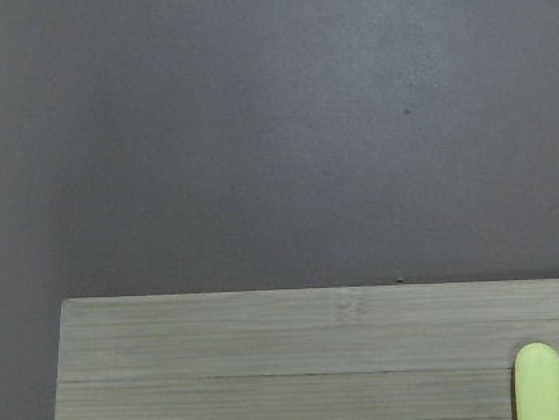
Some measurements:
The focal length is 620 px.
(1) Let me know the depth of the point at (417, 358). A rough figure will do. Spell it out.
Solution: Twelve inches
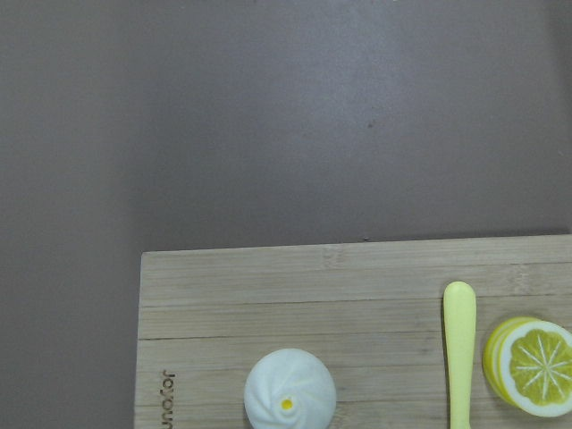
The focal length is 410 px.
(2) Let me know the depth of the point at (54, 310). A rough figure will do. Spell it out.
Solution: Thirteen inches
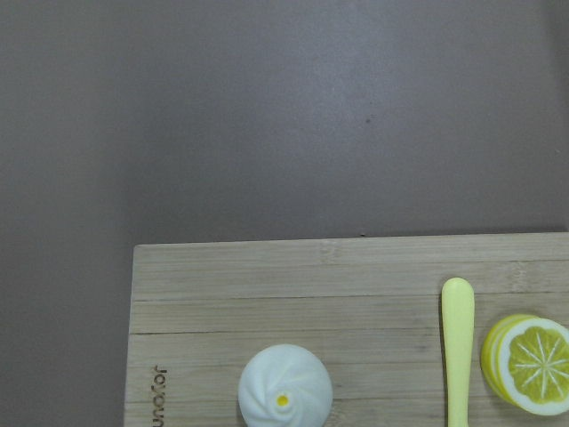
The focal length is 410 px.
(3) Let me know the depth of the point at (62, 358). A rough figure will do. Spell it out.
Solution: Twelve inches
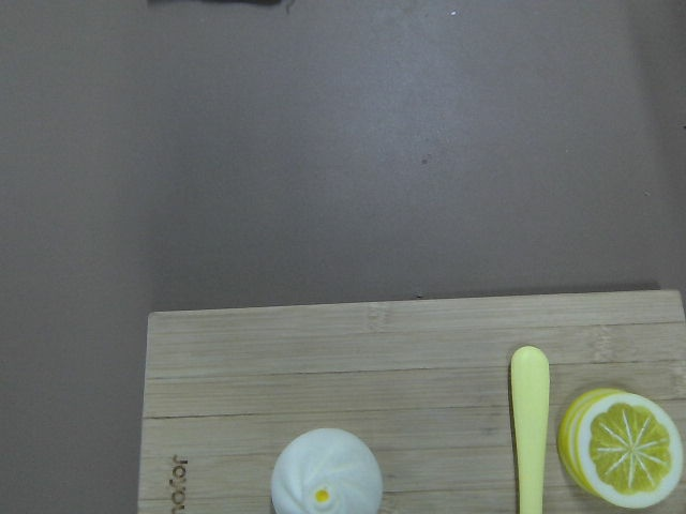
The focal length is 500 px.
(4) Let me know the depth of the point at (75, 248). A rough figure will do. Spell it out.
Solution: Thirteen inches
